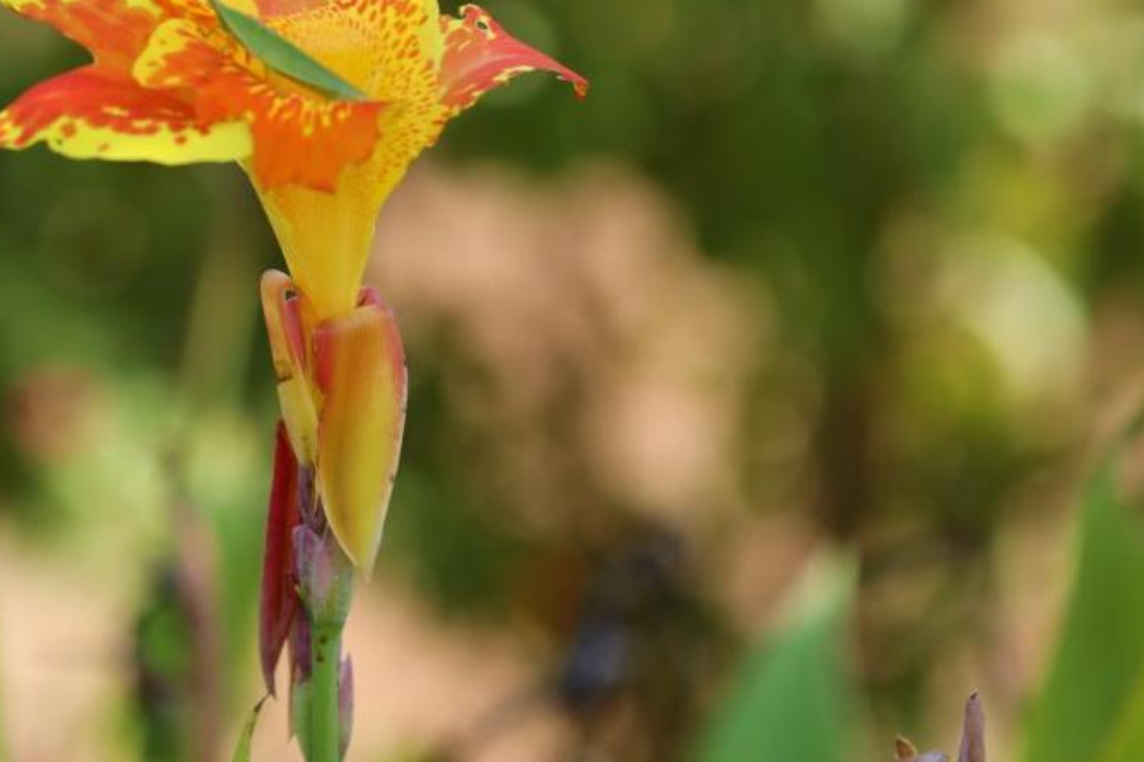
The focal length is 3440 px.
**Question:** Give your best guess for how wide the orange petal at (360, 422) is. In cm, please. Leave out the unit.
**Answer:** 1.1

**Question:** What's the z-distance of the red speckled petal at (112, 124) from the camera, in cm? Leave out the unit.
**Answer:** 46.3

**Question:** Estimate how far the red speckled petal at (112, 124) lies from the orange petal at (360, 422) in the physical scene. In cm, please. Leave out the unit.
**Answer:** 5.5

